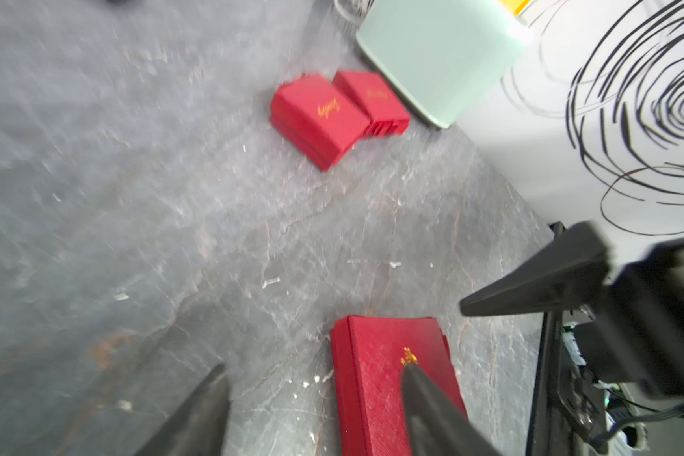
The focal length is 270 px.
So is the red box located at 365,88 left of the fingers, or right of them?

right

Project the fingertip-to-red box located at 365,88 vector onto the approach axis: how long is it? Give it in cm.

31.7 centimetres

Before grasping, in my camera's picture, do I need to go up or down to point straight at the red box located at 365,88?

up

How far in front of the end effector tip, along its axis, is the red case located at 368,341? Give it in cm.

5.9 centimetres

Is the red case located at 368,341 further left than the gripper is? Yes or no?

no

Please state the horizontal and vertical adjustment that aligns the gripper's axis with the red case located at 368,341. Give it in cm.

right: 3.5 centimetres / down: 5.6 centimetres

